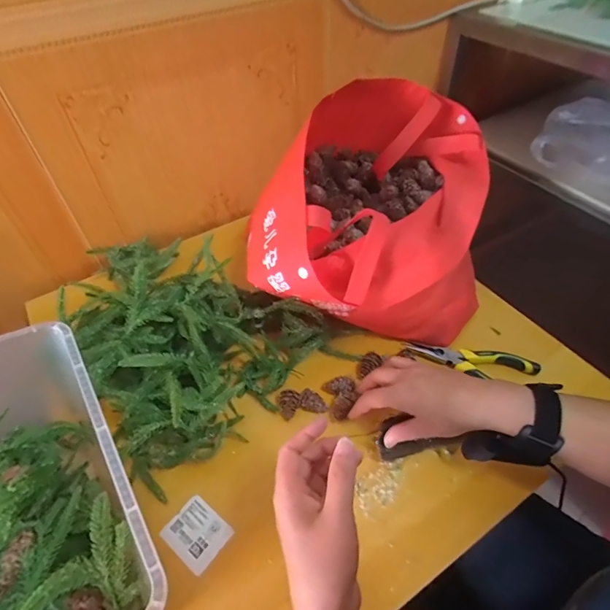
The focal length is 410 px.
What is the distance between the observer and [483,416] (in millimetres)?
363

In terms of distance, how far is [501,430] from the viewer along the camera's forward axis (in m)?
0.36

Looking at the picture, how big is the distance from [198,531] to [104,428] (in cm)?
15.3

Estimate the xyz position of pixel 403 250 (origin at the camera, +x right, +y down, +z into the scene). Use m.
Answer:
(0.105, -0.058, 0.433)

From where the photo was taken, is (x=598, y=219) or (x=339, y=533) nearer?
(x=339, y=533)

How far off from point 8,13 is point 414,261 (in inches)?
20.05

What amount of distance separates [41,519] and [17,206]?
419 mm

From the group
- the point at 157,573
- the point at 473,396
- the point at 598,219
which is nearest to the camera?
the point at 157,573

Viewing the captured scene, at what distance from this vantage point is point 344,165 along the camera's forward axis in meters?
0.62

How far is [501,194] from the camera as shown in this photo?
0.83 metres

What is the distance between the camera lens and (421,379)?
1.309 feet

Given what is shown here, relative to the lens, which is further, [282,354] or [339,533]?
[282,354]

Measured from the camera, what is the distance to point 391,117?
57.4 cm

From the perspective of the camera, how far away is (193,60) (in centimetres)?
54.1

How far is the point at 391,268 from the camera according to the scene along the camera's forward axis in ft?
1.46

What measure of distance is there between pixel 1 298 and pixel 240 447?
0.46m

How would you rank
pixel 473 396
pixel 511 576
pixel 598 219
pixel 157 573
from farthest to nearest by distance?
pixel 598 219, pixel 511 576, pixel 473 396, pixel 157 573

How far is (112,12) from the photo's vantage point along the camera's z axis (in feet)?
1.58

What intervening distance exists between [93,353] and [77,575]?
228mm

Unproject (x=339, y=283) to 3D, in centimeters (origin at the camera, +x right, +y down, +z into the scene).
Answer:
(3.8, -2.4, 45.2)

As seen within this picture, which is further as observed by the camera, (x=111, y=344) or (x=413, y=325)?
(x=413, y=325)

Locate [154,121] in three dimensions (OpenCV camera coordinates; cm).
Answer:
(-21.3, -26.0, 57.7)

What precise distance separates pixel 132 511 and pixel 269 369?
9.09 inches
